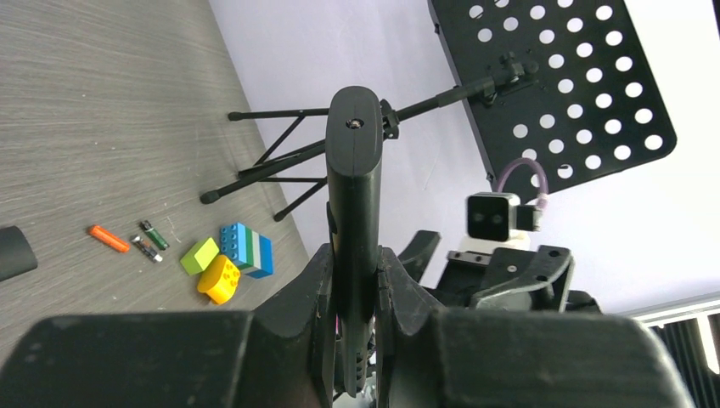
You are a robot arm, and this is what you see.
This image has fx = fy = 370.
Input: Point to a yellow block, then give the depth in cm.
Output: column 220, row 279, 48.6 cm
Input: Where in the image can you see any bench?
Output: Not in frame
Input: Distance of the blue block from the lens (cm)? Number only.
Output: 55.8
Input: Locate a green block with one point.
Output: column 199, row 256
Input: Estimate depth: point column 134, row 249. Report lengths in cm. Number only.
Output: 41.7
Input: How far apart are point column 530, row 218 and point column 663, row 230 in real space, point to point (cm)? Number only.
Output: 68.5
